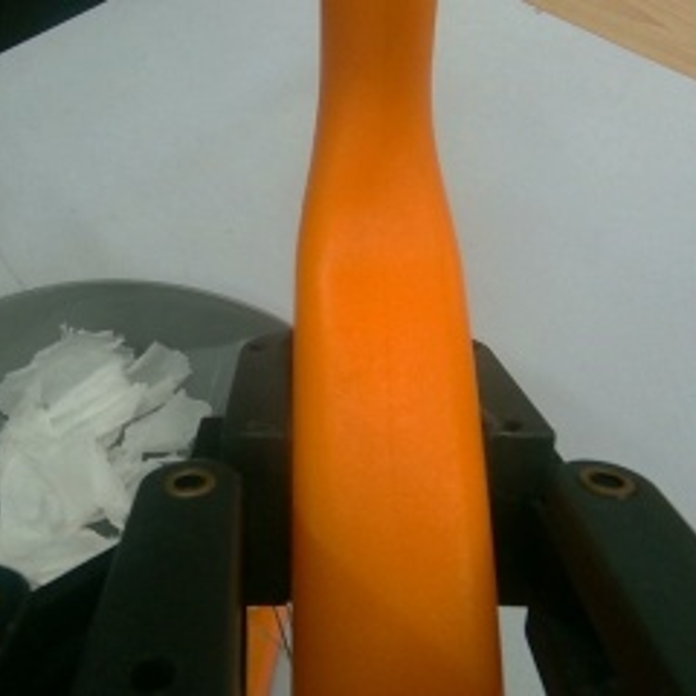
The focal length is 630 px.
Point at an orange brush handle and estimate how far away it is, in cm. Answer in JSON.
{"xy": [392, 535], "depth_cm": 7.0}
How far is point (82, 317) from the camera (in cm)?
23.1
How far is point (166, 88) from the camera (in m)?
0.321
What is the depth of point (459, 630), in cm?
6.7
